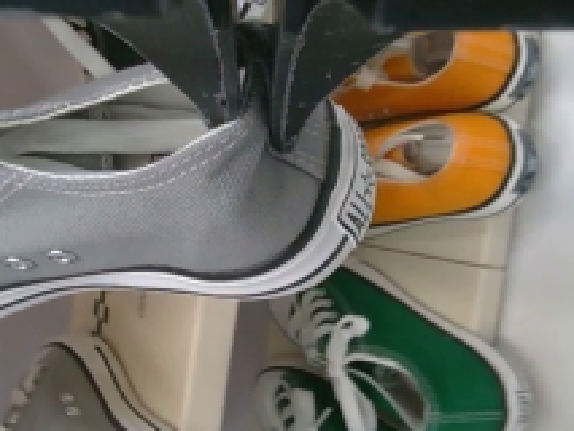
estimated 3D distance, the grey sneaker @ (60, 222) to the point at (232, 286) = 2 inches
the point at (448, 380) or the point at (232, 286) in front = The point at (232, 286)
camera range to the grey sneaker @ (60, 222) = 6 inches
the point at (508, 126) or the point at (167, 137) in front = The point at (167, 137)
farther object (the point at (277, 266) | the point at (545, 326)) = The point at (545, 326)
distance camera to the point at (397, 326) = 15 inches
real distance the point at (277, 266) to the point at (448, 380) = 9 inches
